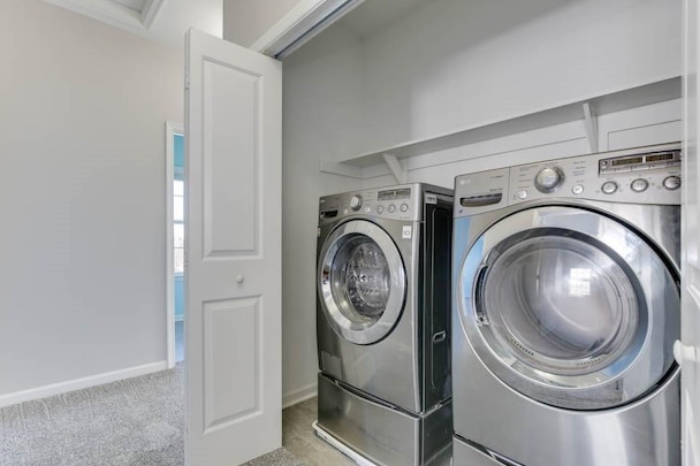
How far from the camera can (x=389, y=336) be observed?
1482 millimetres

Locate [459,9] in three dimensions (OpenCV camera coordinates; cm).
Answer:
(67, -135, 209)

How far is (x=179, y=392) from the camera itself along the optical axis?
7.51 feet

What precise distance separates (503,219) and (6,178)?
2.82 m

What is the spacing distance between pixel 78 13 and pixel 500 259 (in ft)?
10.2

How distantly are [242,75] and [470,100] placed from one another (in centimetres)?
130

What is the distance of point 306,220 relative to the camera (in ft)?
7.43

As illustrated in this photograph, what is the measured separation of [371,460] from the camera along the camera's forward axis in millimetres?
1578

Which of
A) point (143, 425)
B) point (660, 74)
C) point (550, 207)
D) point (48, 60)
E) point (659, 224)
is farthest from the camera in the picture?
point (48, 60)

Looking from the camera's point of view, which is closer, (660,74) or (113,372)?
(660,74)

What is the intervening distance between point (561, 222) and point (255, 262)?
4.10ft

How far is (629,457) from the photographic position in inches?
35.7

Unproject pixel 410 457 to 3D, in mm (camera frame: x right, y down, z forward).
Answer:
(256, 953, 1435)

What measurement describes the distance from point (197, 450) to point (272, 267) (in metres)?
0.84

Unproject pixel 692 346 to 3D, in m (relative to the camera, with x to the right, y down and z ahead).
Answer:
(0.50, 0.17, 0.50)

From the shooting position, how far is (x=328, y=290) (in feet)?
5.85

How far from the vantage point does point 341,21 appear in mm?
2455

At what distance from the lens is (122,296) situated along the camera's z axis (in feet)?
8.19

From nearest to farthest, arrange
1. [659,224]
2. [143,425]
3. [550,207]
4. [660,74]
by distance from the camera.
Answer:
[659,224] → [550,207] → [660,74] → [143,425]

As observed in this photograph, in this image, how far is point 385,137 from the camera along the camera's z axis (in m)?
2.48

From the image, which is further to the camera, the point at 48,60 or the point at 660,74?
the point at 48,60

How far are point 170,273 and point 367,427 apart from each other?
6.43 feet

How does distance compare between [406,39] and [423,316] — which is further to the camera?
[406,39]
